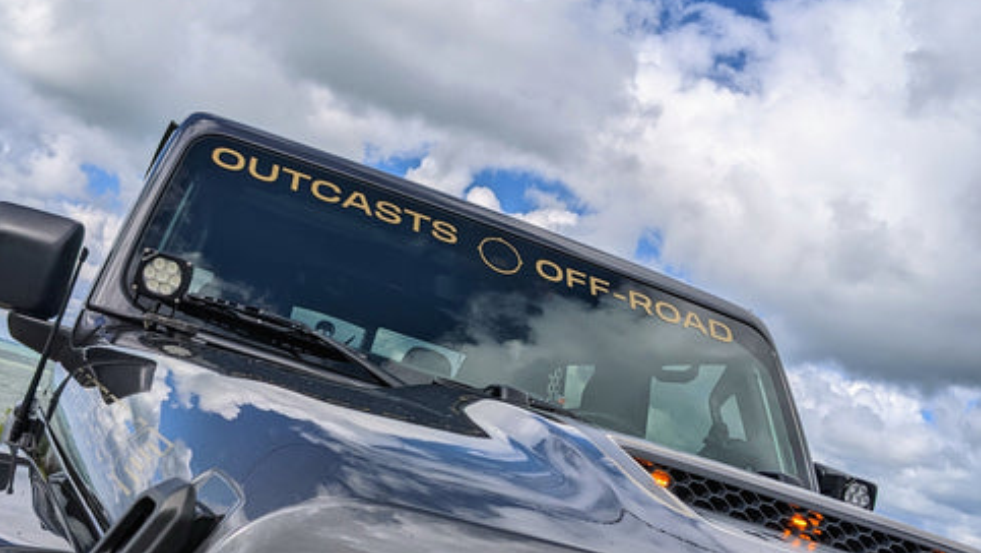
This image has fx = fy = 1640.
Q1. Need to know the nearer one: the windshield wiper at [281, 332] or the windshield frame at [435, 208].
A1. windshield wiper

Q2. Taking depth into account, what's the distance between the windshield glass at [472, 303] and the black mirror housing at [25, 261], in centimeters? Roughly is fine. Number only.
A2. 89

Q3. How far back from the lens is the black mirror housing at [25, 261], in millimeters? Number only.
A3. 3082

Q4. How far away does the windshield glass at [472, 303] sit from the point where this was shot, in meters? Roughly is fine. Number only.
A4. 3.36

